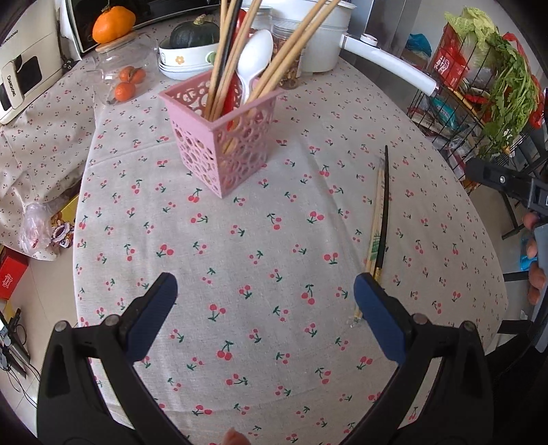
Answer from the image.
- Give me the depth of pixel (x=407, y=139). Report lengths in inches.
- Somewhere near 11.4 inches.
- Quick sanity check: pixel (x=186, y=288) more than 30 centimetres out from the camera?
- No.
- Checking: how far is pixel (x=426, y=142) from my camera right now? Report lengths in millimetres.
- 292 millimetres, roughly.
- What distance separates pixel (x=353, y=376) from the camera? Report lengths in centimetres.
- 13.5 centimetres from the camera.
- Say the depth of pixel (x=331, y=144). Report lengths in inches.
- 10.2 inches.
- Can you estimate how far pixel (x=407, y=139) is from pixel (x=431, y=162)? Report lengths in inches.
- Just about 2.3 inches.
